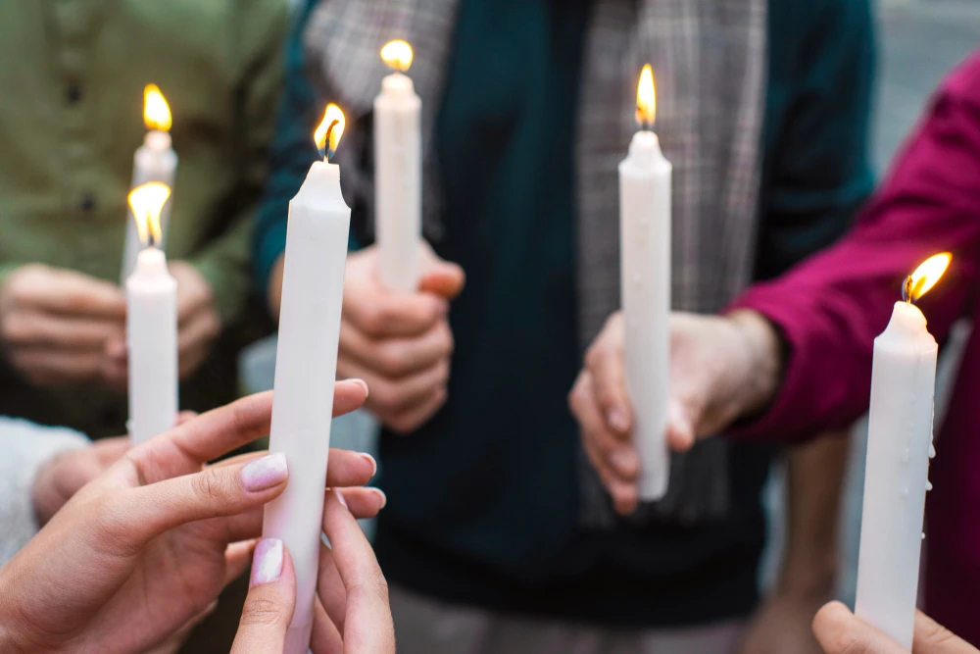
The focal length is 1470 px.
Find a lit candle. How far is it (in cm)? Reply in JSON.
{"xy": [646, 287], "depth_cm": 66.3}
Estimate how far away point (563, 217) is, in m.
0.95
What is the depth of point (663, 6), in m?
0.92
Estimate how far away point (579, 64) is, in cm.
93.7
